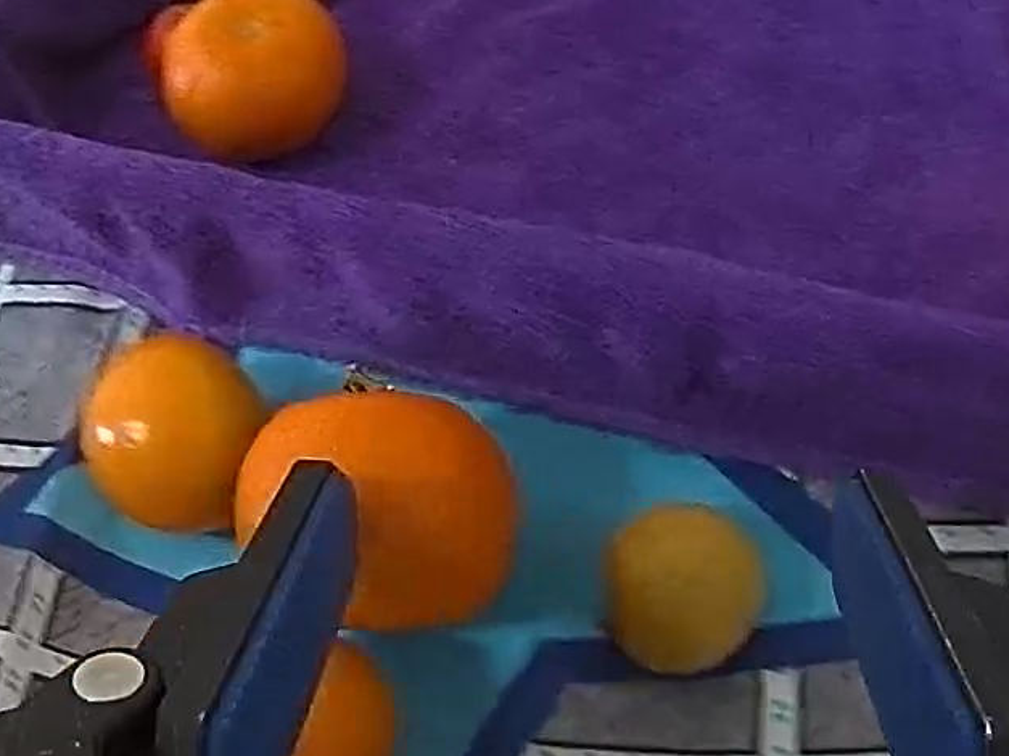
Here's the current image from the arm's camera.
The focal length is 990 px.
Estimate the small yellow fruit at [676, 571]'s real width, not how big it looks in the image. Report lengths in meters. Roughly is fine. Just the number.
0.02
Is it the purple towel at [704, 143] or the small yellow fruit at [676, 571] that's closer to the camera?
small yellow fruit
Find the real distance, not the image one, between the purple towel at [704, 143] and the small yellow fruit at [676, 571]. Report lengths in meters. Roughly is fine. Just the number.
0.10
